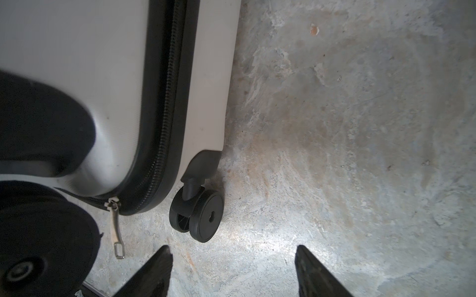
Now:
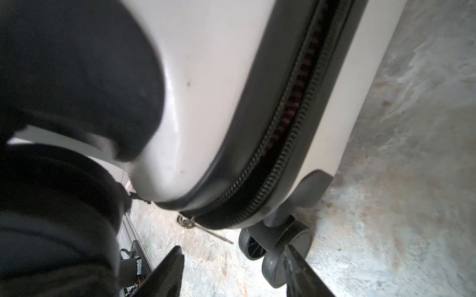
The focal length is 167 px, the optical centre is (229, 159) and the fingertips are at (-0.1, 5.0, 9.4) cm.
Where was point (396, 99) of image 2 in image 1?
[250, 89]
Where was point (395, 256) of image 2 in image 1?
[265, 189]
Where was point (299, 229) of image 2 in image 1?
[209, 194]
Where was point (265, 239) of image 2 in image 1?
[186, 210]
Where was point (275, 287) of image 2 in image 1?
[204, 242]
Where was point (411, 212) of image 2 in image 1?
[268, 160]
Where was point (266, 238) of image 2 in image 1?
[186, 210]
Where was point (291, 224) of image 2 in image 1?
[202, 193]
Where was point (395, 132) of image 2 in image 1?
[253, 112]
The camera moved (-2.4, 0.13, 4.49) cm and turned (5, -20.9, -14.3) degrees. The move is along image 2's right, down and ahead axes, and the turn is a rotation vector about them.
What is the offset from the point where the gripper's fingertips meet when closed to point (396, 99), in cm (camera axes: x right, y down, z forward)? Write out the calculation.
Match in image 1: (250, 89)
Lens distortion: small
Without the rotation = (250, 89) rotated by (-5, 20.9, 14.3) degrees = (333, 113)
Shift in x = 333 - 396 = -63 px
Pixels from centre = 333 - 229 = 104 px
Depth = (focal length · move right - pixels from centre · move ahead) / shift = (167 · (-2.4) - 104 · 4.49) / (-63) = (-400.8 - 466.96) / (-63) = -867.76 / (-63) = 13.8 cm
Right of the camera ≈ 13.8 cm
Down from the camera ≈ -4.7 cm
From the fingertips = (right, down, depth) - fingertips = (13.8, -4.7, 13.8) - (-0.1, 5.0, 9.4) = (13.9, -9.7, 4.4) cm
Between the fingers? no
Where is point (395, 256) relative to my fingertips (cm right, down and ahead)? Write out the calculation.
Match in image 1: (265, 189)
Lens distortion: small
Without the rotation = (265, 189) rotated by (-5, 20.9, 14.3) degrees = (326, 228)
Shift in x = 326 - 395 = -69 px
Pixels from centre = 326 - 229 = 97 px
Depth = (focal length · move right - pixels from centre · move ahead) / shift = (167 · (-2.4) - 97 · 4.49) / (-69) = (-400.8 - 435.53) / (-69) = -836.33 / (-69) = 12.1 cm
Right of the camera ≈ 12.2 cm
Down from the camera ≈ 6.5 cm
From the fingertips = (right, down, depth) - fingertips = (12.2, 6.5, 12.1) - (-0.1, 5.0, 9.4) = (12.3, 1.5, 2.7) cm
Between the fingers? no
